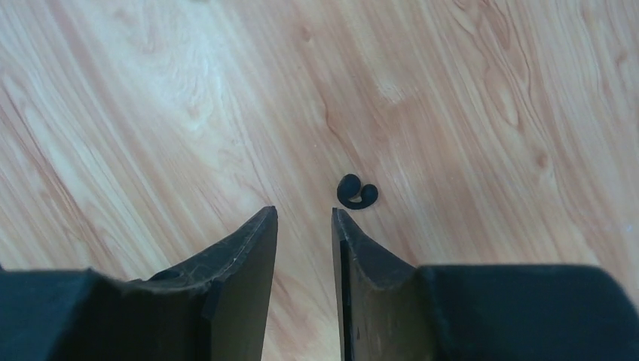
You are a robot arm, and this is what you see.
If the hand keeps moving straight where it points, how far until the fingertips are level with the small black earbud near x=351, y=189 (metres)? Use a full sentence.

Moving straight along its axis, the tool tip reaches the level of the small black earbud near x=351, y=189 after 0.051 m.

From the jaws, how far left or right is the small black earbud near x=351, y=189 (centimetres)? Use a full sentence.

Lining my fingers up with the small black earbud near x=351, y=189 takes a sideways move of 2.9 cm to the right.

